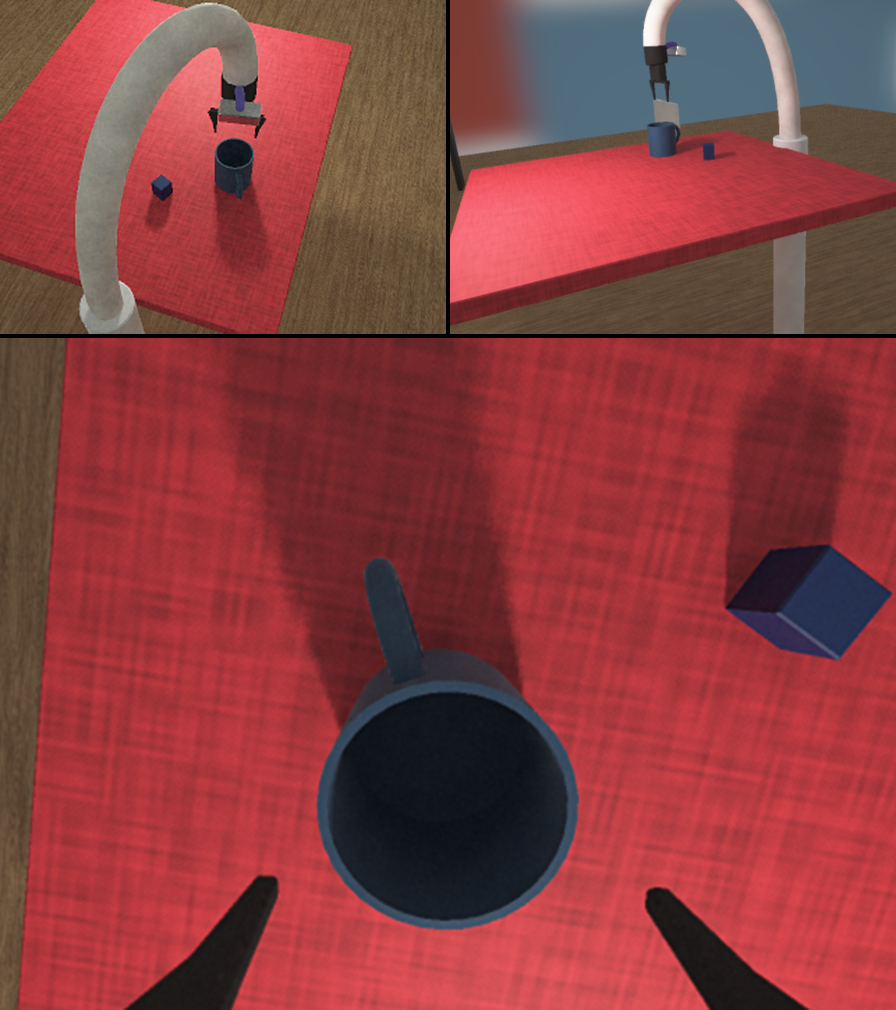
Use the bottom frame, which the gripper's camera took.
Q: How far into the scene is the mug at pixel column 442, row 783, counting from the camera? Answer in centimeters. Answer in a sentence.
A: From where the picture was taken, the mug at pixel column 442, row 783 is about 25.3 cm away.
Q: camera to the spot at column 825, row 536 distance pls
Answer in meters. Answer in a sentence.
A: The distance from the camera to the spot at column 825, row 536 is 0.250 m.
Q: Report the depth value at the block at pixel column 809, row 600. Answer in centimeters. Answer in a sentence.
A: Looking through the camera, the block at pixel column 809, row 600 is about 21.6 cm away.
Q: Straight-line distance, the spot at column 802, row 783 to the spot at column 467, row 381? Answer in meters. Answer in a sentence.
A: The actual distance between the spot at column 802, row 783 and the spot at column 467, row 381 is close to 0.208 m.
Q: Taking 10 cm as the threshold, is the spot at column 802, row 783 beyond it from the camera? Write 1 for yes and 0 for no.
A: 1
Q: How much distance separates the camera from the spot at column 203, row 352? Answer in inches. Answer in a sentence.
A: In this image, the depth of the spot at column 203, row 352 is roughly 9.0 in.
